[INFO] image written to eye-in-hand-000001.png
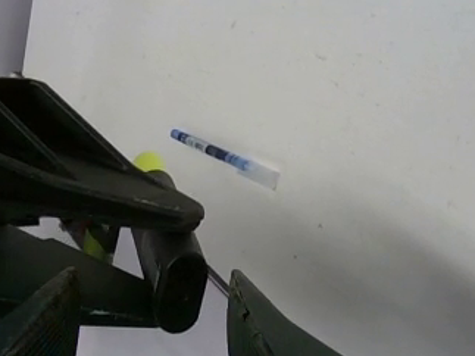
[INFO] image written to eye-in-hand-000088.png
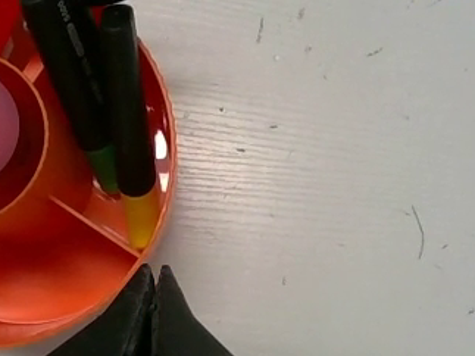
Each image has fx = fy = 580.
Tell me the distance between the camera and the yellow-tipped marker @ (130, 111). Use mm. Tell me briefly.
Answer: Roughly 222 millimeters from the viewpoint.
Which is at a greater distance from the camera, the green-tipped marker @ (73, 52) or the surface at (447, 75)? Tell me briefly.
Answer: The surface at (447, 75) is farther.
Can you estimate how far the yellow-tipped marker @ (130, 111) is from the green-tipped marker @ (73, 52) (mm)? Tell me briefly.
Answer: Somewhere around 30 millimeters.
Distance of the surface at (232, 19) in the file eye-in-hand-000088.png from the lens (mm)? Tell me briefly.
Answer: About 330 millimeters.
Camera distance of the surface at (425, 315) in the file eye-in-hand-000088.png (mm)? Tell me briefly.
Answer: Maybe 313 millimeters.
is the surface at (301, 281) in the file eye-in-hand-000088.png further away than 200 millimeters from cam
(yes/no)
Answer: yes
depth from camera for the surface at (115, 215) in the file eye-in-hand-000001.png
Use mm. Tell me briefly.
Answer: It's roughly 152 millimeters from the lens.
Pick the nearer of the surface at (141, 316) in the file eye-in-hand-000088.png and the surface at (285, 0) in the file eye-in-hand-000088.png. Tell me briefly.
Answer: the surface at (141, 316) in the file eye-in-hand-000088.png
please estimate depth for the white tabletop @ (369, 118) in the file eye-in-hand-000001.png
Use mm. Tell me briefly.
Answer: Around 397 millimeters.
